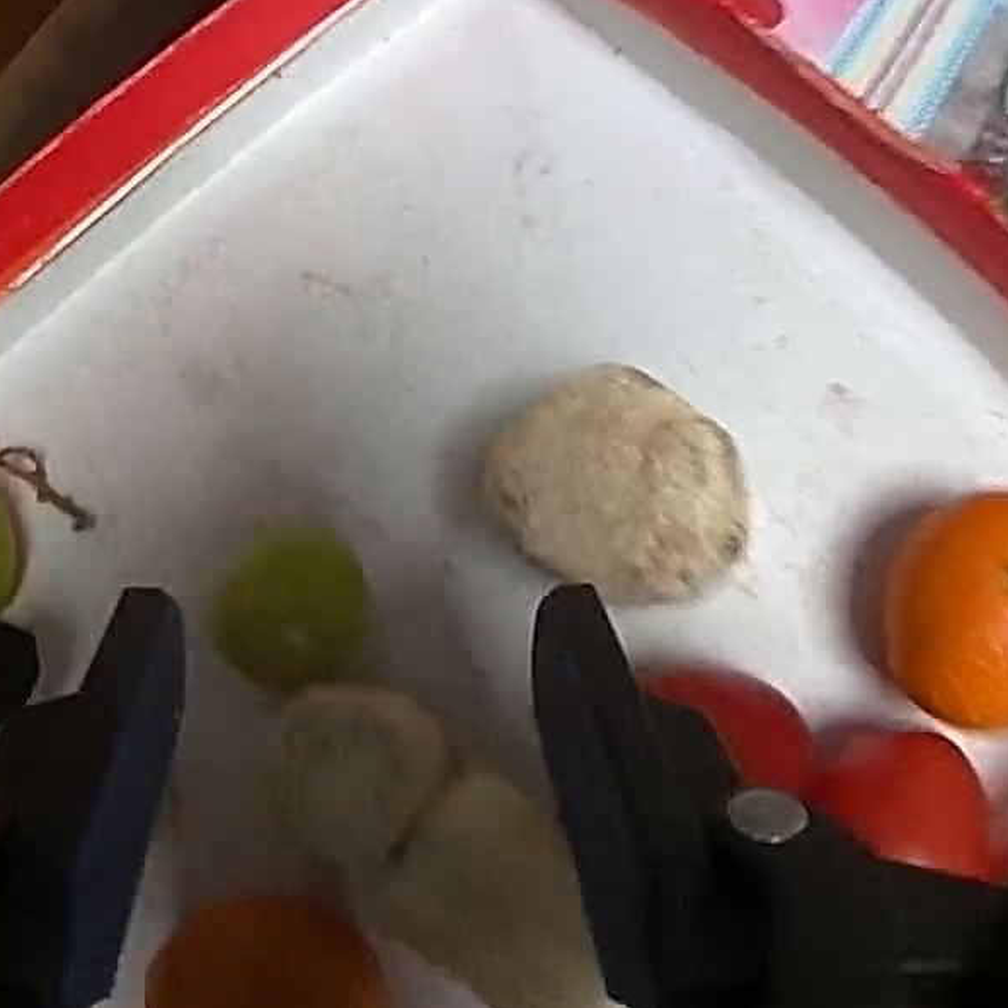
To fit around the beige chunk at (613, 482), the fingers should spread 3.6 cm.
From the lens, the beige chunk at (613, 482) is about 14.1 cm away.
